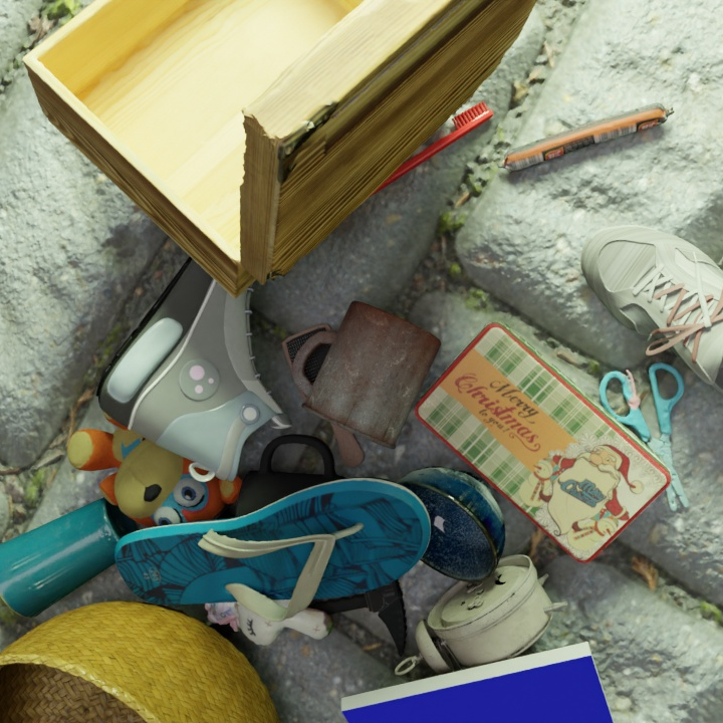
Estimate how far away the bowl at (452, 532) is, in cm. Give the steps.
Edge pixels: (455, 470), (455, 579)
Real size parallel to the image plane: about 9.6 cm
Size in pixels = 579 - 470 = 109 px
Focal length: about 920 px
Depth = focal length * real size / size in pixels = 920 * 9.6 / 109 = 81.0 cm
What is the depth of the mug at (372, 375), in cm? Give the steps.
Edge pixels: (288, 340), (417, 399)
Real size parallel to the image plane: about 12.5 cm
Size in pixels = sqrt((417 - 288)^2 + (399 - 340)^2) = 142 px
Depth = focal length * real size / size in pixels = 920 * 12.5 / 142 = 81.0 cm
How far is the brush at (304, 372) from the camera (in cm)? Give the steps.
Edge pixels: (314, 325), (347, 466)
Real size parallel to the image plane: about 13.4 cm
Size in pixels = sqrt((347 - 314)^2 + (466 - 325)^2) = 145 px
Depth = focal length * real size / size in pixels = 920 * 13.4 / 145 = 85.0 cm
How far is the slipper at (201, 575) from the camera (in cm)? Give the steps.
Edge pixels: (131, 591), (429, 517)
Real size parallel to the image plane: about 25.8 cm
Size in pixels = sqrt((429 - 131)^2 + (591 - 517)^2) = 307 px
Depth = focal length * real size / size in pixels = 920 * 25.8 / 307 = 77.3 cm
